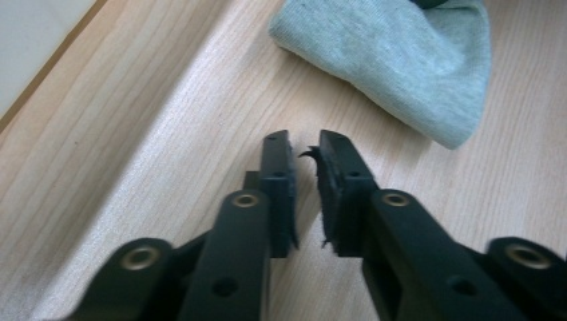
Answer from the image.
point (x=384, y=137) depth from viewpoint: 12 centimetres.
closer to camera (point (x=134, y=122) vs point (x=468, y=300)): Point (x=468, y=300).
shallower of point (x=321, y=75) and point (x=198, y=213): Point (x=198, y=213).
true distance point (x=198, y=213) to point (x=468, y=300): 8 centimetres.
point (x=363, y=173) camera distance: 8 centimetres.
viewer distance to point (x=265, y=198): 7 centimetres.
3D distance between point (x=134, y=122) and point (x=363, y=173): 8 centimetres.
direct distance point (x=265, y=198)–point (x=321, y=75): 7 centimetres.
